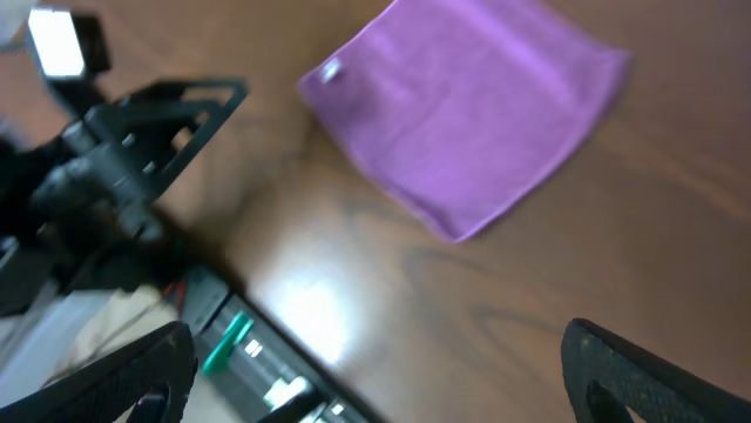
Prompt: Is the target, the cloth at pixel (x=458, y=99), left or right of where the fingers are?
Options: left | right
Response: right

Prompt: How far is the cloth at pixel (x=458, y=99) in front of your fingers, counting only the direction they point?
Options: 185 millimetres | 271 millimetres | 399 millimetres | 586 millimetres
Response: 399 millimetres

